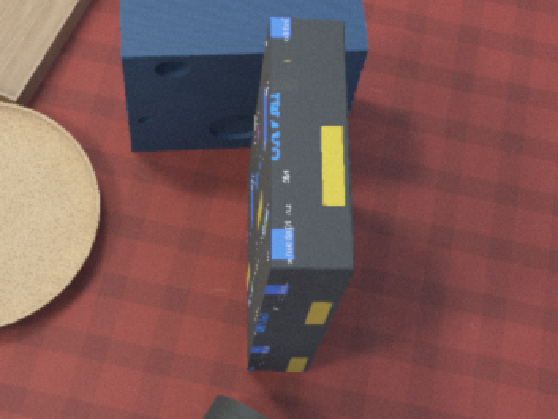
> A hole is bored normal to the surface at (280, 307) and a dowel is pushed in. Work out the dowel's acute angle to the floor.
0 degrees
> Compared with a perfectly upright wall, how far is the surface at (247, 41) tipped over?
90 degrees
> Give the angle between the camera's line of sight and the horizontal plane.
68 degrees
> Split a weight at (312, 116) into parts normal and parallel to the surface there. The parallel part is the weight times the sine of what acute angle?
0 degrees
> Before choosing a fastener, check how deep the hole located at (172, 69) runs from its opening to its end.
0.008 m
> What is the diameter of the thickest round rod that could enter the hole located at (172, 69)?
0.019 m
